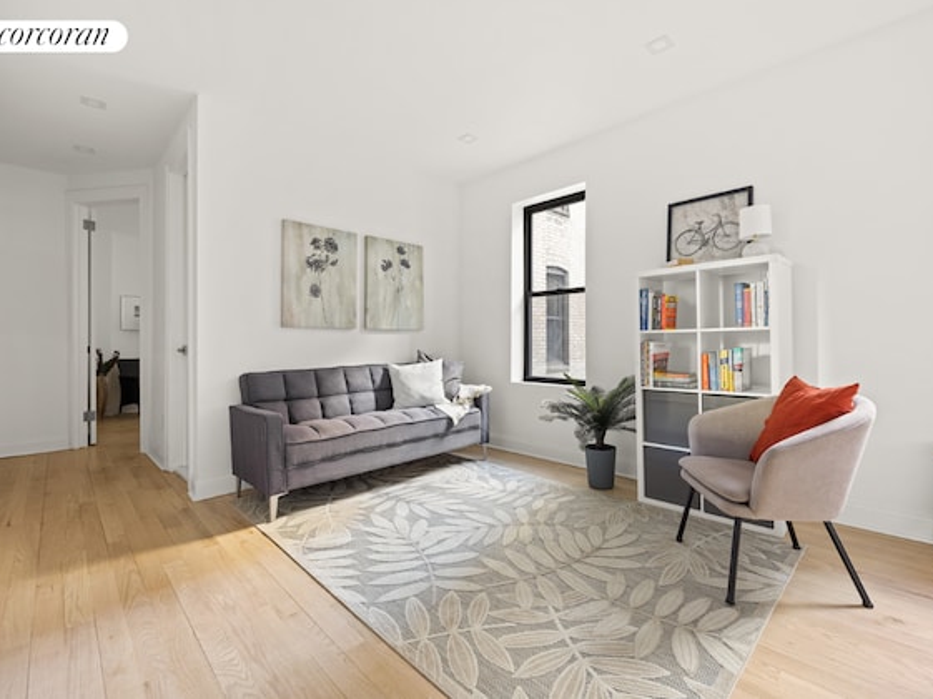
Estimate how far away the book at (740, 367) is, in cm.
272.3
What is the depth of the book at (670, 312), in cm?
303.5
